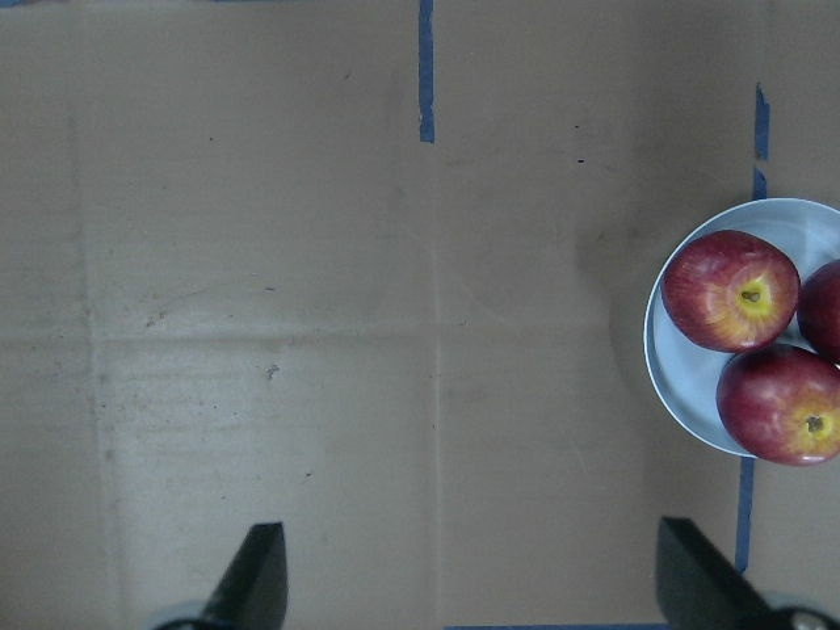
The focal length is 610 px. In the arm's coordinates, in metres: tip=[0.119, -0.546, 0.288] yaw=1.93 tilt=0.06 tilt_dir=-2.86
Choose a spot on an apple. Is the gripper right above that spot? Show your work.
Apple: at (730, 285)
Where the gripper would land: (441, 377)
Gap right in the image ~ 0.176 m
Gap up in the image ~ 0.063 m
Image right, in the arm's axes = (cos(yaw), sin(yaw)) = (cos(1.93), sin(1.93)) = (-0.352, 0.936)
Image up, in the arm's axes = (-sin(yaw), cos(yaw)) = (-0.936, -0.352)
Move = gap right * image right + gap up * image up = 0.176 * (-0.352, 0.936) + 0.063 * (-0.936, -0.352) = (-0.121, 0.143) m
New position = tip + move = (0.119, -0.546) + (-0.121, 0.143) = (-0.002, -0.403) m
Distance to move = sqrt((-0.121)**2 + 0.143**2) = 0.187 m
Lined up (within 0.02 m)? 0.187 >= 0.02, so no
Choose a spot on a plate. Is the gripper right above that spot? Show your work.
Plate: at (803, 229)
Where the gripper would land: (441, 377)
Gap right in the image ~ 0.257 m
Gap up in the image ~ 0.101 m
Image right, in the arm's axes = (cos(yaw), sin(yaw)) = (cos(1.93), sin(1.93)) = (-0.352, 0.936)
Image up, in the arm's axes = (-sin(yaw), cos(yaw)) = (-0.936, -0.352)
Move = gap right * image right + gap up * image up = 0.257 * (-0.352, 0.936) + 0.101 * (-0.936, -0.352) = (-0.185, 0.205) m
New position = tip + move = (0.119, -0.546) + (-0.185, 0.205) = (-0.066, -0.341) m
Distance to move = sqrt((-0.185)**2 + 0.205**2) = 0.276 m
Lined up (within 0.02 m)? 0.276 >= 0.02, so no
